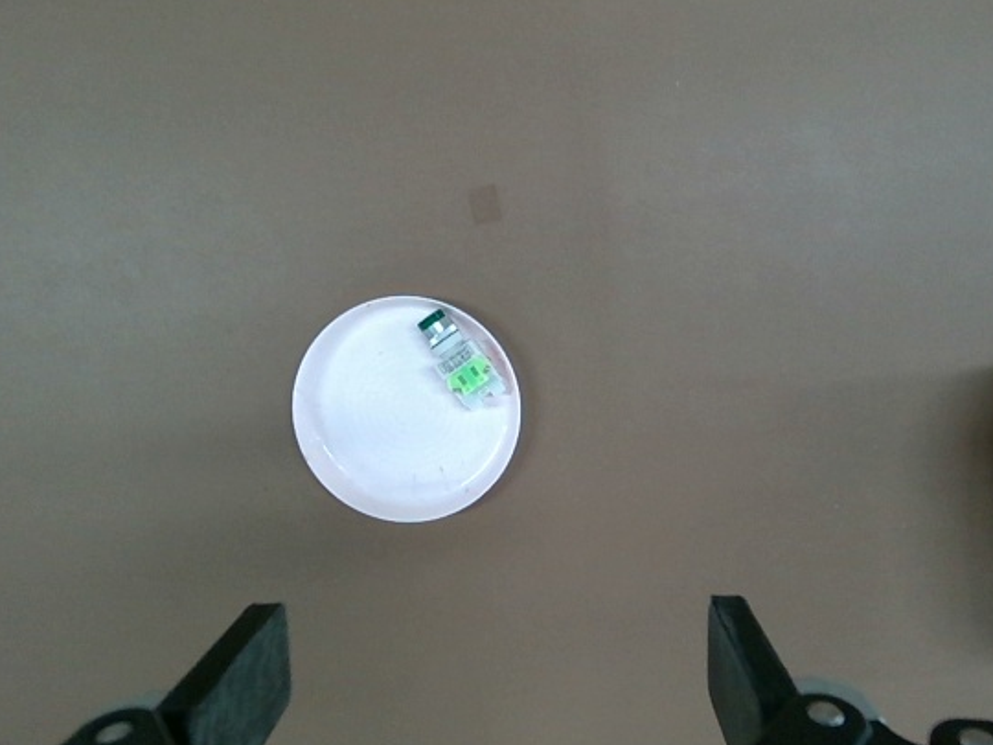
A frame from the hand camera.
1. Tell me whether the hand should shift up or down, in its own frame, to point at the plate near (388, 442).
Move down.
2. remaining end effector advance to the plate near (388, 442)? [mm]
423 millimeters forward.
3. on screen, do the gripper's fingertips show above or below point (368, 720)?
In the picture, the gripper's fingertips are above point (368, 720).
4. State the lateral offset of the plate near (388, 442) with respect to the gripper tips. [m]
That's 0.122 meters to the left.
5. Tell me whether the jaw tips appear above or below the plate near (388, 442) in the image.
The jaw tips appear below the plate near (388, 442) in the image.
